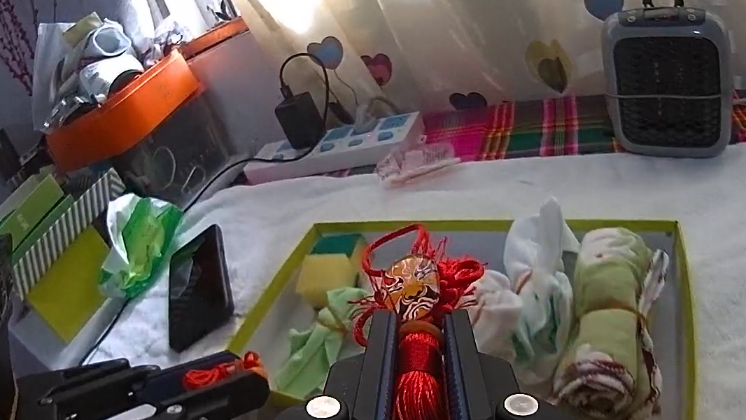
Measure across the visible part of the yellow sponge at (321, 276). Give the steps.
Actual size ≈ 4.6 cm
Opposite edges: (298, 294), (348, 256)
Size in pixels = √((348 − 298)² + (294 − 256)²) = 63 px
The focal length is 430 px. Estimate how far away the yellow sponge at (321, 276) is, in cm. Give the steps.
Distance = focal length × actual size / size in pixels = 430 × 4.6 / 63 = 31.4 cm
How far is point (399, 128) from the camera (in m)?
0.507
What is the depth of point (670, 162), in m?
0.332
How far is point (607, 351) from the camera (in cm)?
16.7
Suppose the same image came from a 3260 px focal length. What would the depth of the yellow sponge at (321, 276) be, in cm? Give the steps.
Distance = focal length × actual size / size in pixels = 3260 × 4.6 / 63 = 238.0 cm
